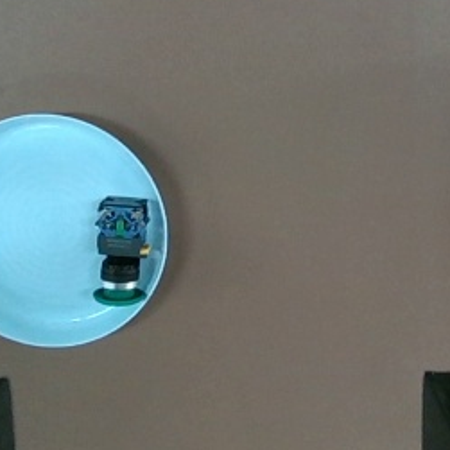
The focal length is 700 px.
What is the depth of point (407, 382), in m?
0.56
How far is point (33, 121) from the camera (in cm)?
52.7
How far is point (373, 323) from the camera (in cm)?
55.6
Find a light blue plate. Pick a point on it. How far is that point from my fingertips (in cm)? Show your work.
Where the fingertips would meet: at (221, 387), depth ≈ 16.4 cm
Light blue plate: at (18, 192), depth ≈ 54.4 cm
Forward = object depth - fingertip depth = 54.4 - 16.4 = 38.0 cm
Right of the fingertips ≈ -18.3 cm
Down from the fingertips ≈ -0.9 cm
Total distance = √(forward² + right² + down²) = √(38.0² + (-18.3)² + (-0.9)²) = 42.2 cm
